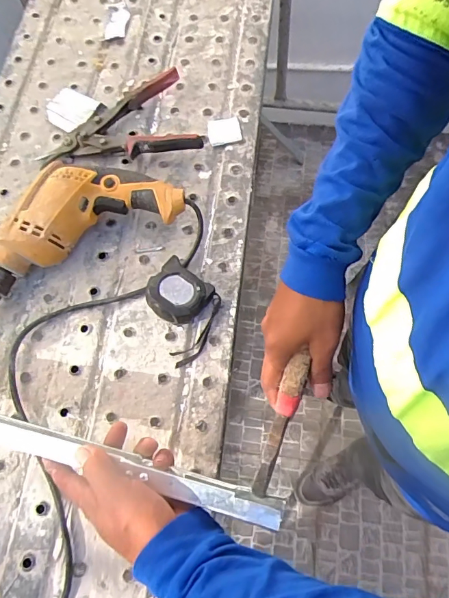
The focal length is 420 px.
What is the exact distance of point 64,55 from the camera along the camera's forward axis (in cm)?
71.0

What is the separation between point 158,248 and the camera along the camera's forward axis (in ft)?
1.83

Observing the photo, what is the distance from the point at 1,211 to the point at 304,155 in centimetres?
139.0

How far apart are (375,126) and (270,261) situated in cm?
124.1

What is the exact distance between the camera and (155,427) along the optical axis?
47.0 centimetres

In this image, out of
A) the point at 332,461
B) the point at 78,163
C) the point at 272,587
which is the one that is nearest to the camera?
the point at 272,587

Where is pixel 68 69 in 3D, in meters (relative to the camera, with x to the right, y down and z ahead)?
(-0.244, -0.361, 0.697)

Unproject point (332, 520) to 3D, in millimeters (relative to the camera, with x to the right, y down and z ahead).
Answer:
(322, 661, 1215)

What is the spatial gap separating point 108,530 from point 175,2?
2.632 feet

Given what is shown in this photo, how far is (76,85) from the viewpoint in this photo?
67.5 centimetres

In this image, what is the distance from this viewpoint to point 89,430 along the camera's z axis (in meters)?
0.47

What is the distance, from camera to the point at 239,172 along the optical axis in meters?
0.60

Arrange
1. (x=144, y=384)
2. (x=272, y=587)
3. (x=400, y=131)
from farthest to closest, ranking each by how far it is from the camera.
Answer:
(x=144, y=384) > (x=400, y=131) > (x=272, y=587)

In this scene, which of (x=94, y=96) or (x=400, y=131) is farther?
(x=94, y=96)

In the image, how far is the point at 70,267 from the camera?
0.55 metres

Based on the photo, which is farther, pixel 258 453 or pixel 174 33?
pixel 258 453

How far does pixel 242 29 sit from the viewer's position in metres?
0.71

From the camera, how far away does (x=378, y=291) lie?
301mm

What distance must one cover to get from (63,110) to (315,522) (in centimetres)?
121.3

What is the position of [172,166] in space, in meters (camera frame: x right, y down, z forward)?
(-0.071, -0.184, 0.604)

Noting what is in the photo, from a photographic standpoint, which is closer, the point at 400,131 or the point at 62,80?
the point at 400,131

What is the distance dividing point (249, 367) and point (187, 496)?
1075mm

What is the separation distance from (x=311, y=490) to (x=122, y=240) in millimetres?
969
